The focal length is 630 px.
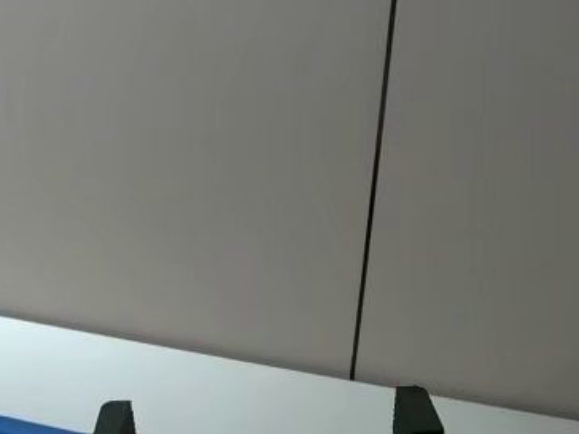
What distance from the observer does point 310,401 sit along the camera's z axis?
20.94 inches

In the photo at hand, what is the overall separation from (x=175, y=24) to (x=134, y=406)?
0.316m

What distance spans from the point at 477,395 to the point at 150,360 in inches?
11.74

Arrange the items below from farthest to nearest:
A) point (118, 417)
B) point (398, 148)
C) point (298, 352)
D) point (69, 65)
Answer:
point (298, 352), point (69, 65), point (398, 148), point (118, 417)

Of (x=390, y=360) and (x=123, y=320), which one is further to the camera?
(x=123, y=320)

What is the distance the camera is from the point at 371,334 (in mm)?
561

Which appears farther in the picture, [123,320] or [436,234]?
[123,320]

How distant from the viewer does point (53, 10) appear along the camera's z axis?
529 millimetres

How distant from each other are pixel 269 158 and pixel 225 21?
114 mm

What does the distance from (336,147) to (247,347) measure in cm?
21.3

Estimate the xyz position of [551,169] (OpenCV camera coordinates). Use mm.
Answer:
(194, -35, 483)

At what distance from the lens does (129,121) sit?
0.547 meters

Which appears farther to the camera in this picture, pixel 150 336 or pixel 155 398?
pixel 150 336

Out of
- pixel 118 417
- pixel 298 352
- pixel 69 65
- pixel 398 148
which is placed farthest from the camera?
pixel 298 352

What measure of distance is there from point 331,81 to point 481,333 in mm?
245

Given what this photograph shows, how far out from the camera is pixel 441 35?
471 mm

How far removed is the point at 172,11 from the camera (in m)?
0.508

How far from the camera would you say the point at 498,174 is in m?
0.493

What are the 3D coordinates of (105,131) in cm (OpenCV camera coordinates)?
(-16.4, -7.7, 55.5)

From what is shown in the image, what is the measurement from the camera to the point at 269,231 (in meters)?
0.551

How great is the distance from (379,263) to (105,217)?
0.843 ft

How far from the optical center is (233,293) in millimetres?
579

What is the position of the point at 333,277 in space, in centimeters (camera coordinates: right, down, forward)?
(3.8, 5.3, 55.2)
